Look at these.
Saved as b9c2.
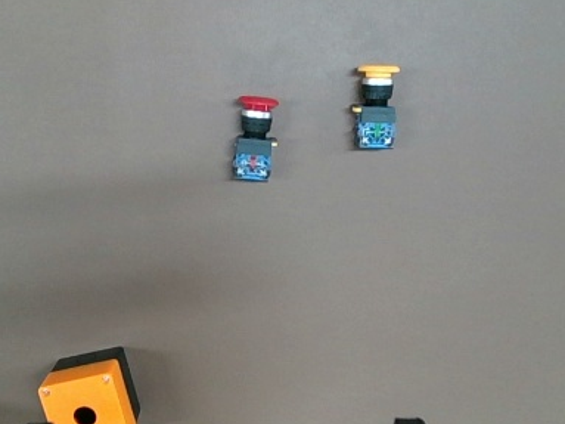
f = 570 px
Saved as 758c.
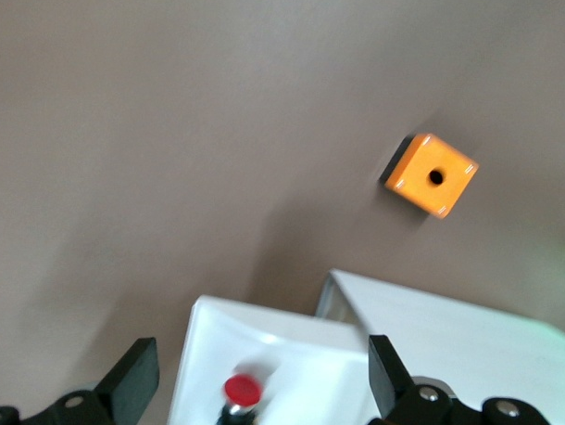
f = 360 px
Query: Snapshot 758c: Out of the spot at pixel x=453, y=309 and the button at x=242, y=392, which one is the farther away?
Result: My answer is the spot at pixel x=453, y=309.
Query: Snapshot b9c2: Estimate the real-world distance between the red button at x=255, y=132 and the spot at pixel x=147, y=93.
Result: Looks like 4 inches.
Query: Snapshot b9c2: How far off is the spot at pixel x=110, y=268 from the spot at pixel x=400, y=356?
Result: Around 12 inches.
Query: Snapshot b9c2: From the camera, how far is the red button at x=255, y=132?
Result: About 21 inches from the camera.
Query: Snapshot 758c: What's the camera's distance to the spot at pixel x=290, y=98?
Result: Maybe 18 inches.
